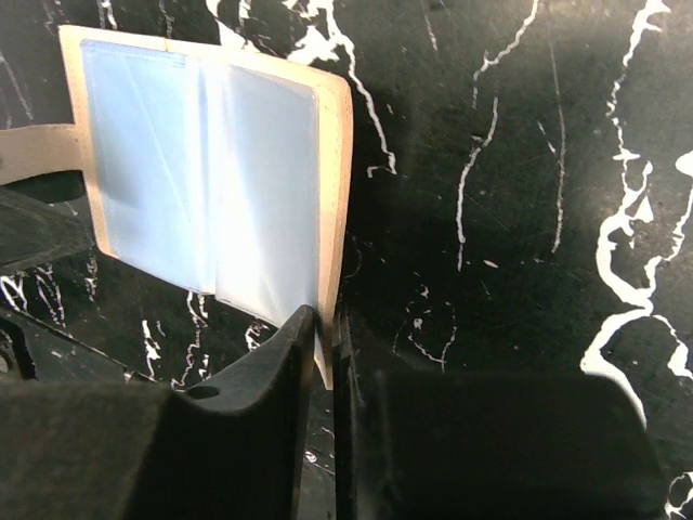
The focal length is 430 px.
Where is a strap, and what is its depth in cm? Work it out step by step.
Pixel: (41, 148)
Edge pixels: (33, 126), (41, 173)
Apparent size = √((41 - 33)² + (173 - 126)²) = 48 px
Actual size ≈ 2.0 cm
Distance from the camera = focal length · actual size / apparent size = 430 · 2.0 / 48 = 17.9 cm
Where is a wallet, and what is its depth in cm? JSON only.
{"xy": [210, 151], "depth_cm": 16.1}
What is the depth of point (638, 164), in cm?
11.0
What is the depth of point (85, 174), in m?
0.197
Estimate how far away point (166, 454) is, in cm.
3.2
